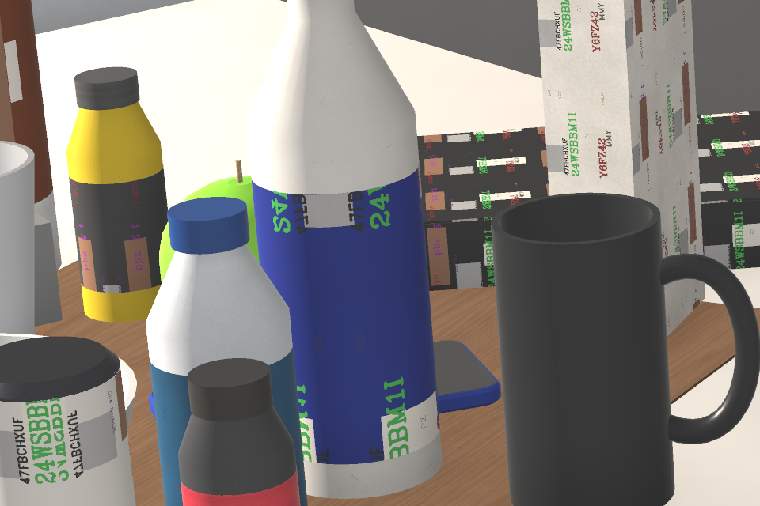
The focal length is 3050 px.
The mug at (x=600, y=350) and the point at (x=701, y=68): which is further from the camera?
the point at (x=701, y=68)
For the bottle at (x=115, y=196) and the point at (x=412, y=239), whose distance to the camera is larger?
the bottle at (x=115, y=196)
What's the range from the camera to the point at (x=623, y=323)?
1.16 m
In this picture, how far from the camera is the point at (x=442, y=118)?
1.76 m
